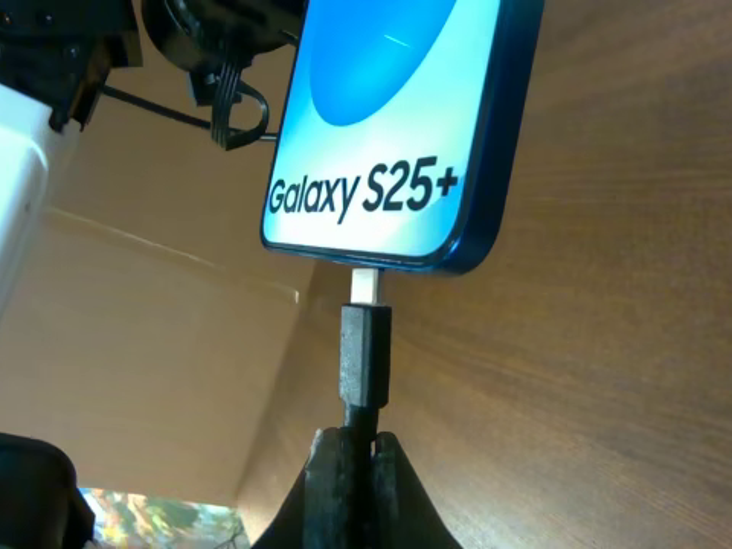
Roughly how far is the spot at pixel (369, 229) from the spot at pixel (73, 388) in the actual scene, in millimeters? 853 mm.
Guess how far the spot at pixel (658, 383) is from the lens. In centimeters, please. 30.2 cm.
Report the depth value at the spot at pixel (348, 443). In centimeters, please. 8.4 cm.
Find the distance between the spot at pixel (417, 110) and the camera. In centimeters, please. 8.4 cm.
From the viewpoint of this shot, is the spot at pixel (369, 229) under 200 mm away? Yes.
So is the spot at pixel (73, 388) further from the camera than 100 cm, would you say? No.
